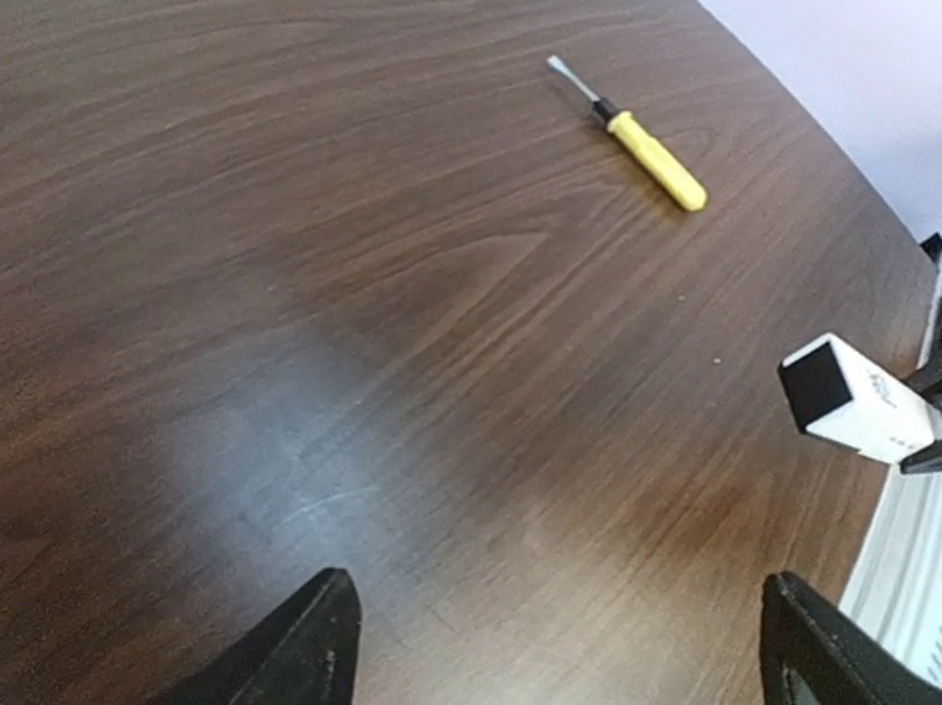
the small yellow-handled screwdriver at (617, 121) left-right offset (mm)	39 to the right
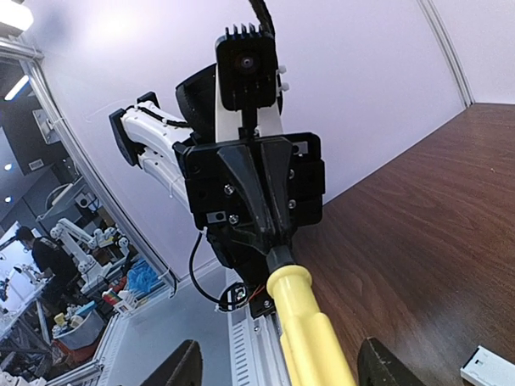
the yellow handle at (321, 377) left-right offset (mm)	11 to the right
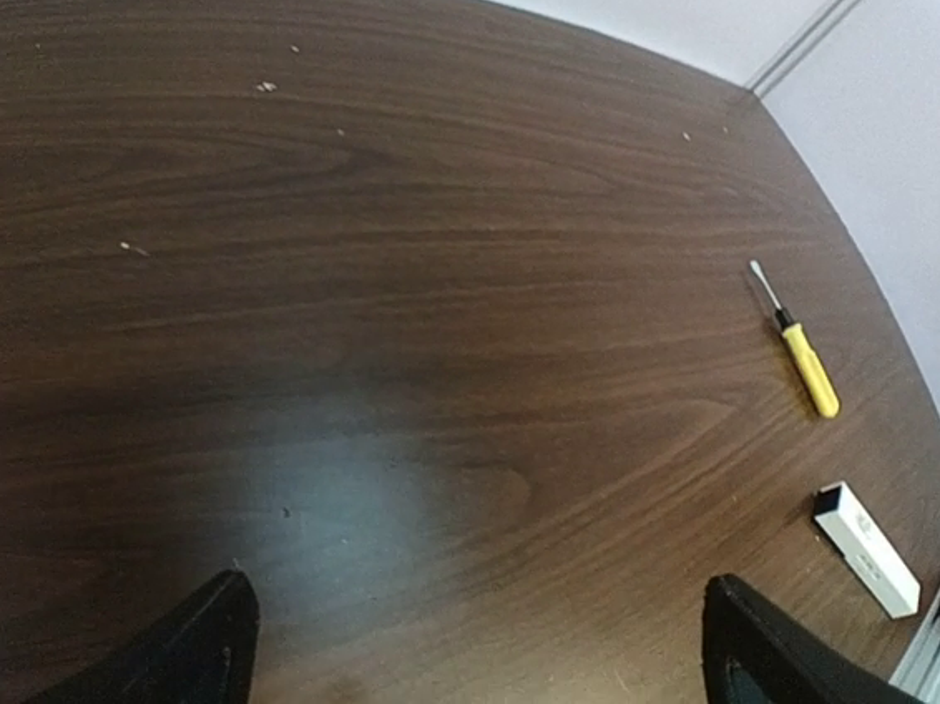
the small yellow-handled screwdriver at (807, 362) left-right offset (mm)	272 to the right
